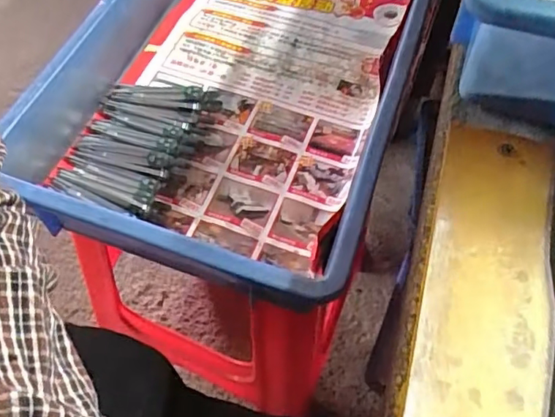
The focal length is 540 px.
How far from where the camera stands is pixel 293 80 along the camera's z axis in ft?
1.769

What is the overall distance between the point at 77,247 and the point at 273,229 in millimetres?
306

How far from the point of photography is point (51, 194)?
1.219ft

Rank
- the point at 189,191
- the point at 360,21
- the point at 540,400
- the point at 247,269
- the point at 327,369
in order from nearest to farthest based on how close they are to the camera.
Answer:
1. the point at 540,400
2. the point at 247,269
3. the point at 189,191
4. the point at 360,21
5. the point at 327,369

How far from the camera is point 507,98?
299 millimetres

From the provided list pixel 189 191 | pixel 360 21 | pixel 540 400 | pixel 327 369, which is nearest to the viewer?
pixel 540 400

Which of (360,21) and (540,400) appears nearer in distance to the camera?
(540,400)

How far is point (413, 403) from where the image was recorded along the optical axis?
0.227 meters

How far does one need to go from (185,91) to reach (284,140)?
10.8cm

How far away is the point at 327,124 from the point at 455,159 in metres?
0.226

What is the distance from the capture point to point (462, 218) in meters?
0.277

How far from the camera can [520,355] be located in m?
0.242

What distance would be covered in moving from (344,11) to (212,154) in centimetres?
24.2

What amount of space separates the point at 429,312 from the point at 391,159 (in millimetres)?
906

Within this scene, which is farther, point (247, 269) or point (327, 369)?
point (327, 369)

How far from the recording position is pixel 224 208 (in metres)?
0.464

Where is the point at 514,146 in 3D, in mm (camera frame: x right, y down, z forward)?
(127, -34, 300)

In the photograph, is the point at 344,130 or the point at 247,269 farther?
the point at 344,130

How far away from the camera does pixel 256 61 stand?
54.9cm

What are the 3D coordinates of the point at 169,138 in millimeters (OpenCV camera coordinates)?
(-98, -63, 475)

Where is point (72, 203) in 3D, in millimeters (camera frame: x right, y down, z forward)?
(-146, -4, 370)

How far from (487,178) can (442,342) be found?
0.094 m

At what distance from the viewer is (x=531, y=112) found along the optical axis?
301 millimetres
